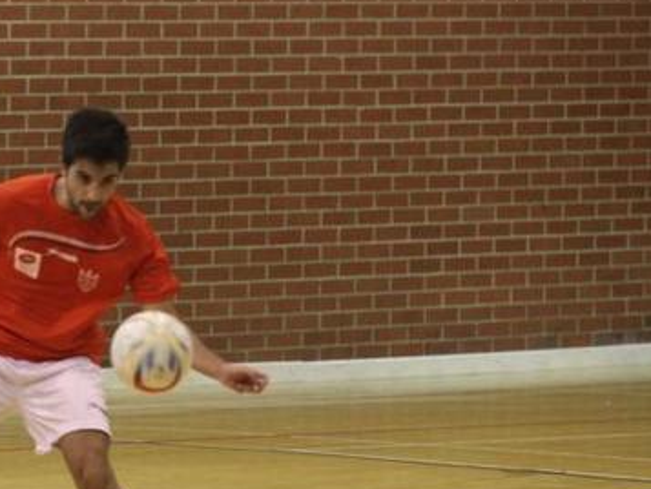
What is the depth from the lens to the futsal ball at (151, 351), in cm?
906.2
